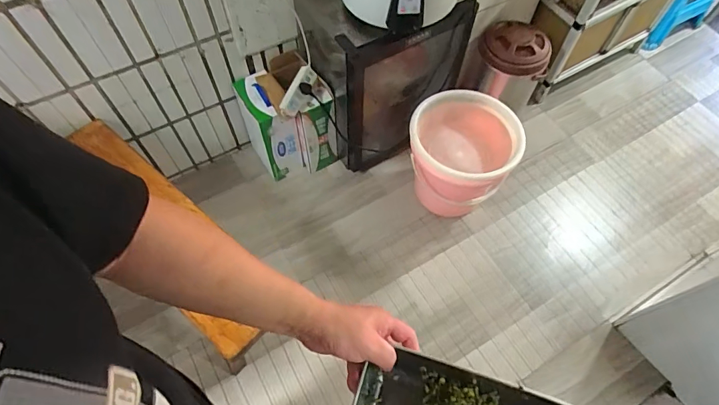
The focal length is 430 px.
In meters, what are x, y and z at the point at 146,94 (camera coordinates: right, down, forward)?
(-0.604, -0.306, 1.221)

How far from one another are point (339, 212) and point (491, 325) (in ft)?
1.983

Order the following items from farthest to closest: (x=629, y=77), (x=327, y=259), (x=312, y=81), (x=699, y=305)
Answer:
(x=629, y=77) → (x=327, y=259) → (x=312, y=81) → (x=699, y=305)

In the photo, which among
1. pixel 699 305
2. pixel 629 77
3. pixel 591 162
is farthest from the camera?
pixel 629 77

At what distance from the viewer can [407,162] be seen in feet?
5.314

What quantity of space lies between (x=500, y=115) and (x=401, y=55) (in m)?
0.356

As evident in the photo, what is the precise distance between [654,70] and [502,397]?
1967mm

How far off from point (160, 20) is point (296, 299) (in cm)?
101.4

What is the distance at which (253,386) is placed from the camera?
1241 millimetres

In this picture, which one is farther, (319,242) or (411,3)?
(319,242)

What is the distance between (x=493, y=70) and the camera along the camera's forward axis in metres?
1.452

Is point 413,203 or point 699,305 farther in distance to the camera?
point 413,203

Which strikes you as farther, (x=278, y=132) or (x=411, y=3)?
(x=278, y=132)

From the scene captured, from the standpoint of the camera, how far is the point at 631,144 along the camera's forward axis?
1708 mm

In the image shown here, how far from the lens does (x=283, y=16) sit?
1.278 m

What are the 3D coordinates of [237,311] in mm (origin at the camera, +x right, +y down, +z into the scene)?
(-124, 110, 438)

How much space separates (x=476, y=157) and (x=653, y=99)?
100.6 cm

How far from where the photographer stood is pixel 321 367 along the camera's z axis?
4.144 feet

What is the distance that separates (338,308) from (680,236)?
152.7cm

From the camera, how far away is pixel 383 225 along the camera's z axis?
1.468 metres

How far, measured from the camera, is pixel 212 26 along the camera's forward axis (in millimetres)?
1186

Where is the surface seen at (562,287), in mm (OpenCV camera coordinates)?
(659, 275, 1401)

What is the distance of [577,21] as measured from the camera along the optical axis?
4.888 ft
